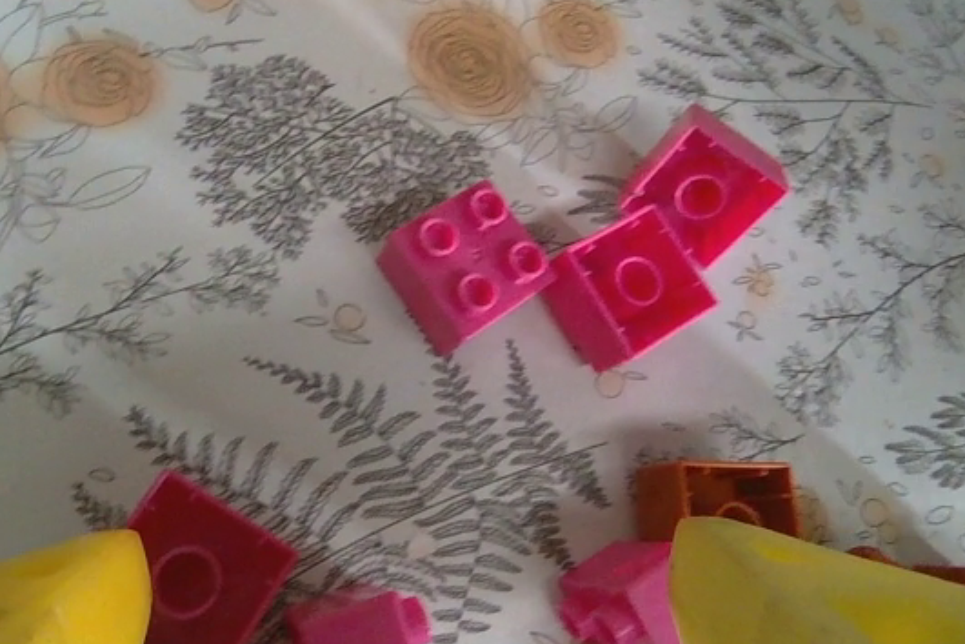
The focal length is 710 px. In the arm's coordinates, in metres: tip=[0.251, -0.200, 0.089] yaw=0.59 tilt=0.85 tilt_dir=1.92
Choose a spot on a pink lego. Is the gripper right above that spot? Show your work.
Pink lego: pixel (464, 262)
Where the gripper would land: (324, 565)
Gap right in the picture ≈ 0.029 m
Gap up in the picture ≈ 0.068 m
Picture right, in the arm's axes = (cos(yaw), sin(yaw)) = (cos(0.59), sin(0.59)) = (0.831, 0.556)
Picture up, in the arm's axes = (-sin(yaw), cos(yaw)) = (-0.556, 0.831)
Move = gap right × picture right + gap up × picture up = 0.029 × (0.831, 0.556) + 0.068 × (-0.556, 0.831) = (-0.014, 0.073) m
New position = tip + move = (0.251, -0.200) + (-0.014, 0.073) = (0.237, -0.127) m
Length of the move = √((-0.014)² + 0.073²) = 0.074 m
Lined up (within 0.02 m)? 0.074 ≥ 0.02, so no
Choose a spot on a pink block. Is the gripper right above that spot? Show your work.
Pink block: pixel (709, 181)
Where the gripper would land: (324, 565)
Gap right in the picture ≈ 0.098 m
Gap up in the picture ≈ 0.097 m
Picture right, in the arm's axes = (cos(yaw), sin(yaw)) = (cos(0.59), sin(0.59)) = (0.831, 0.556)
Picture up, in the arm's axes = (-sin(yaw), cos(yaw)) = (-0.556, 0.831)
Move = gap right × picture right + gap up × picture up = 0.098 × (0.831, 0.556) + 0.097 × (-0.556, 0.831) = (0.028, 0.135) m
New position = tip + move = (0.251, -0.200) + (0.028, 0.135) = (0.279, -0.065) m
Length of the move = √(0.028² + 0.135²) = 0.138 m
Lined up (within 0.02 m)? 0.138 ≥ 0.02, so no
